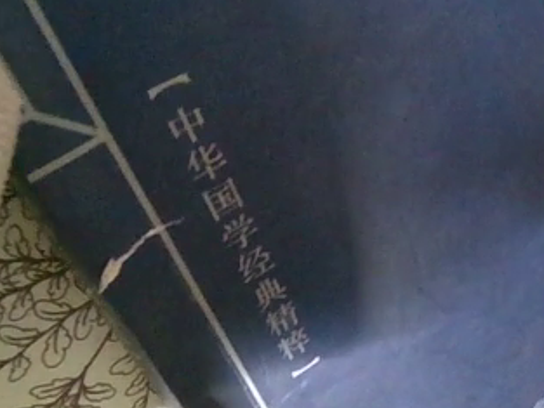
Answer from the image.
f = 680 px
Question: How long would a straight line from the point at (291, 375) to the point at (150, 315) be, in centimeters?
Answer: ~2.4 centimeters

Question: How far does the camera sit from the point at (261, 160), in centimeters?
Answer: ~8.5 centimeters

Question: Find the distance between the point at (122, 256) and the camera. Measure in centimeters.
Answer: ~8.3 centimeters

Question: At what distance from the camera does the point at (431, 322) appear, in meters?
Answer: ~0.109 meters

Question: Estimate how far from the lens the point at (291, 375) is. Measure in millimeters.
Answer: ~99 millimeters

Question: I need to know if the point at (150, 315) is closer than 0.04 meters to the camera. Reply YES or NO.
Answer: NO

